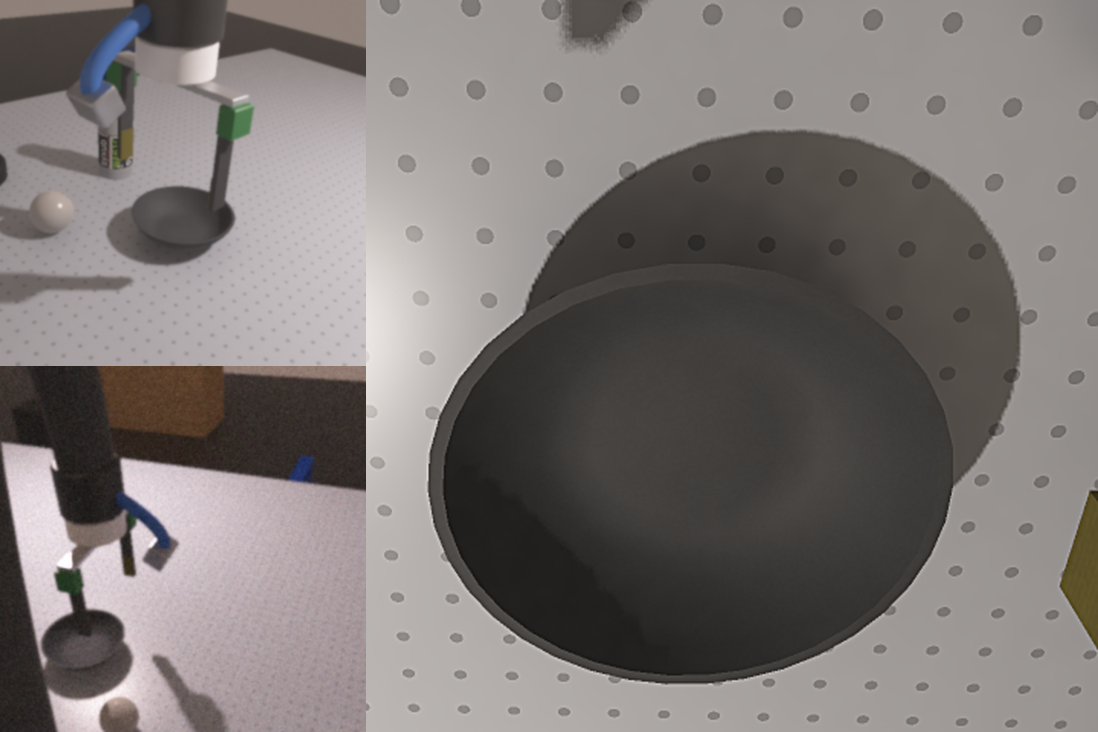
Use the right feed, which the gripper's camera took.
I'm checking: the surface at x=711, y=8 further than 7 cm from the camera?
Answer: yep
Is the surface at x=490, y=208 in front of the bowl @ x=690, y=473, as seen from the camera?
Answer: yep
